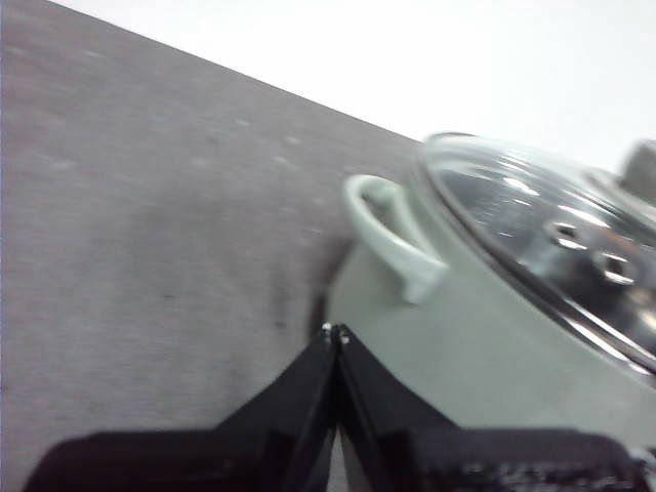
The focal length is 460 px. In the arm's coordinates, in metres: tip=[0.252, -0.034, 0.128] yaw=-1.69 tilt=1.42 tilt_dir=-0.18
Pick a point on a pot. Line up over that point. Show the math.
Pot: at (482, 350)
Where the gripper would land: below the picture
Offset right in the picture: about 0.074 m
Offset up in the picture: about 0.045 m
Picture right, in the arm's axes = (cos(yaw), sin(yaw)) = (cos(-1.69), sin(-1.69)) = (-0.119, -0.993)
Picture up, in the arm's axes = (-sin(yaw), cos(yaw)) = (0.993, -0.119)
Move = offset right * picture right + offset up * picture up = 0.074 * (-0.119, -0.993) + 0.045 * (0.993, -0.119) = (0.036, -0.079) m
New position = tip + move = (0.252, -0.034) + (0.036, -0.079) = (0.288, -0.113) m
Distance to move = sqrt(0.036^2 + (-0.079)^2) = 0.087 m
Lined up to begin with (within 0.02 m)? 0.087 >= 0.02, so no
